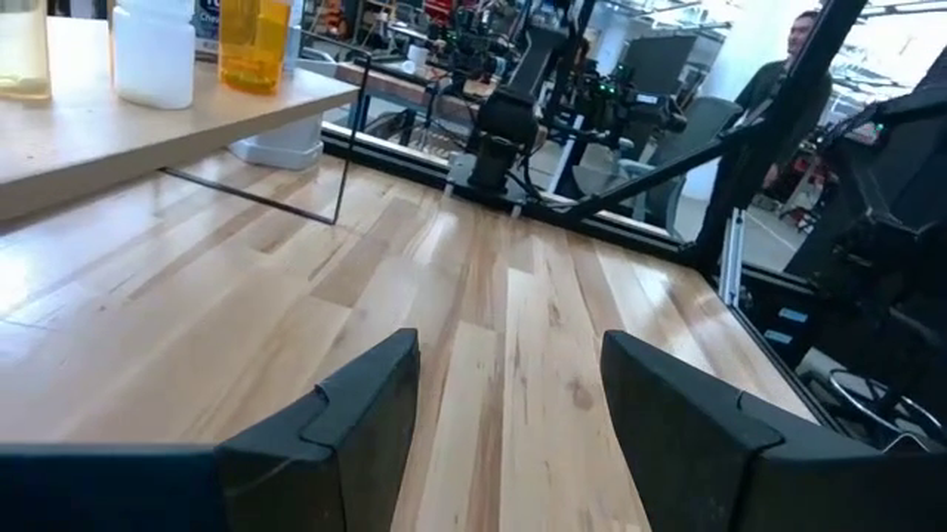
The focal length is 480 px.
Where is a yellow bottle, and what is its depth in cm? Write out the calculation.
Pixel: (252, 80)
Edge pixels: (219, 47), (284, 47)
Apparent size = 284 - 219 = 65 px
Actual size: about 4.0 cm
Depth = focal length * actual size / apparent size = 480 * 4.0 / 65 = 29.5 cm
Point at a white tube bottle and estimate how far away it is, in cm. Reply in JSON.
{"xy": [153, 30], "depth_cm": 21.9}
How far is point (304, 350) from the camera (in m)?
0.33
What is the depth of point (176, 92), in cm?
23.5
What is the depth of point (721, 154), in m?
0.69
